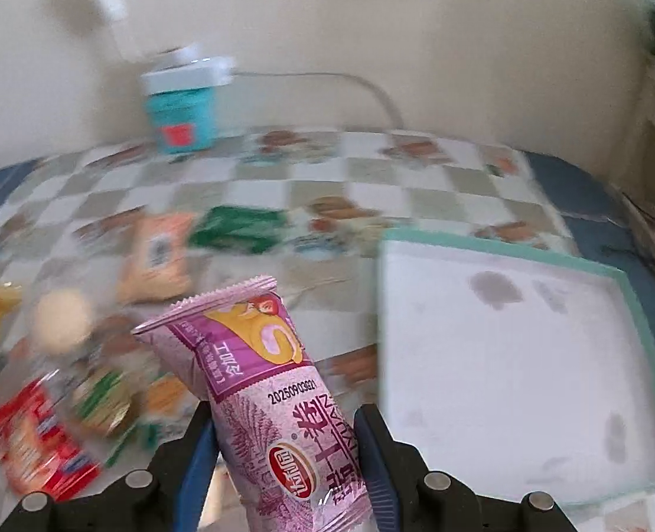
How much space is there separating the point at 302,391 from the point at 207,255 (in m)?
0.248

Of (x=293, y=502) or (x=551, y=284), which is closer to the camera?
(x=293, y=502)

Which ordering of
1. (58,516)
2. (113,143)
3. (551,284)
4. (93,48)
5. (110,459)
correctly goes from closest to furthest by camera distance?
(58,516)
(110,459)
(551,284)
(93,48)
(113,143)

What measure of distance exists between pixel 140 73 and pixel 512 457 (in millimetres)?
629

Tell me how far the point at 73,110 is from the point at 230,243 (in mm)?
426

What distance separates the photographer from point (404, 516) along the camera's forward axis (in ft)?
0.205

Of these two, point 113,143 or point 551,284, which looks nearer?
point 551,284

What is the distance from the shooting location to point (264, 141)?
1.592ft

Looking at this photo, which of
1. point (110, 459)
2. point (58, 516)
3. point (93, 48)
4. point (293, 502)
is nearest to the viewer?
point (58, 516)

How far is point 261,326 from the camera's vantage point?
0.383 feet

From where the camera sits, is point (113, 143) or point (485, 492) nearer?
point (485, 492)

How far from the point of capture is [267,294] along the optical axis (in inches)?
5.07

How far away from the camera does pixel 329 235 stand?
0.352 m

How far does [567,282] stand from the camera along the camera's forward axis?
0.333m

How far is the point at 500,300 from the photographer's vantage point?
0.307 metres

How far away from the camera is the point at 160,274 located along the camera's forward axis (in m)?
0.270

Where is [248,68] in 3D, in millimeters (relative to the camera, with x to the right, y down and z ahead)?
(-101, -284, 453)

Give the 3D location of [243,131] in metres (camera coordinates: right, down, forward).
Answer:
(-0.120, -0.203, 0.506)

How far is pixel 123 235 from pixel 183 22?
311 millimetres

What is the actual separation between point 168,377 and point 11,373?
182 mm

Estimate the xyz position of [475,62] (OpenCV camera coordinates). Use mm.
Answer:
(227, -309, 450)

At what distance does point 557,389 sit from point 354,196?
28.2 cm

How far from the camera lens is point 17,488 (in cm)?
13.2
